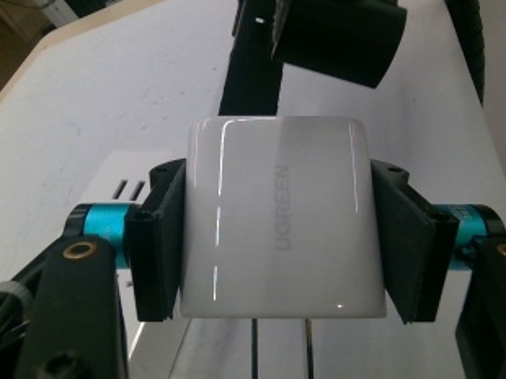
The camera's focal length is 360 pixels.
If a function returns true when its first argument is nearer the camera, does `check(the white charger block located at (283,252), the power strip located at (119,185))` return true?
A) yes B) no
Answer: A
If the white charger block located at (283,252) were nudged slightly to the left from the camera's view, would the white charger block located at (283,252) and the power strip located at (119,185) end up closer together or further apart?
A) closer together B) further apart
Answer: A
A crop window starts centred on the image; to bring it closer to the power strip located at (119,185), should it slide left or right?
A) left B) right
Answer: A
